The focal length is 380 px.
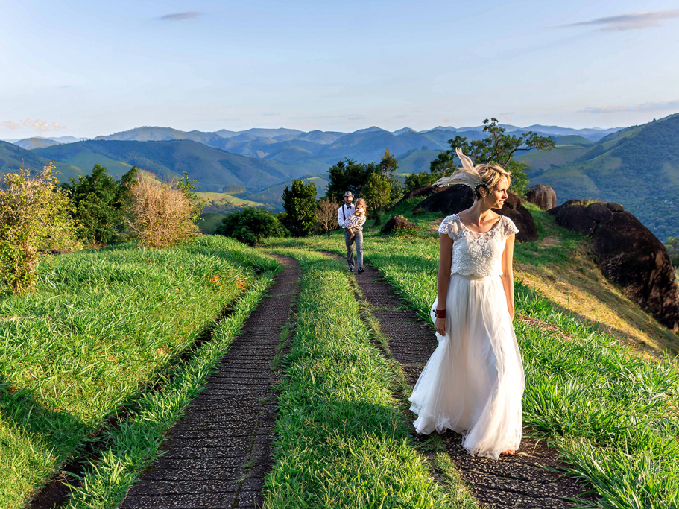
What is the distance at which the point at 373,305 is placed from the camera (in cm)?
721

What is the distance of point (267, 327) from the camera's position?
266 inches

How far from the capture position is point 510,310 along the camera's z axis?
3.27 metres

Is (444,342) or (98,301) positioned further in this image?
(98,301)

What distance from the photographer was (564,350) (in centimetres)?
484

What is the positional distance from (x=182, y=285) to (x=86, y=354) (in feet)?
10.6

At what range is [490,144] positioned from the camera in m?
36.7

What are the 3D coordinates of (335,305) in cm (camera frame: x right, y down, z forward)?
(-8, 90, 683)

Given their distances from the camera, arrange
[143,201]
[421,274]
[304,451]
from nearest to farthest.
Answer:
[304,451], [421,274], [143,201]

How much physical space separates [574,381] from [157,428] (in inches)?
164

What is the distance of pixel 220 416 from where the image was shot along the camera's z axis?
408cm

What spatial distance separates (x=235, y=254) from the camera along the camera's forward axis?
12.6m

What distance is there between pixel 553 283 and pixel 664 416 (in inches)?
459

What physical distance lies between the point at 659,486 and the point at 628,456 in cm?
30

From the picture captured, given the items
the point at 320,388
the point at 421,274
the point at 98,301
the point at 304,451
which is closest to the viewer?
the point at 304,451

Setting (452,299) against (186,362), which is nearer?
(452,299)

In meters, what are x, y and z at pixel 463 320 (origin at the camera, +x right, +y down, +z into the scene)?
(1.01, 0.54, 3.15)

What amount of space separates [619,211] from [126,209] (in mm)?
22680

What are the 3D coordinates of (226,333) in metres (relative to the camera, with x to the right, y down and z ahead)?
(-1.87, 1.31, 6.35)

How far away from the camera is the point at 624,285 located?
1653 centimetres

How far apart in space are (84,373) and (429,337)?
176 inches

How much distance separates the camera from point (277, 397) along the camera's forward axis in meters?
4.25

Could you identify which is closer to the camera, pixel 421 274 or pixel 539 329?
pixel 539 329
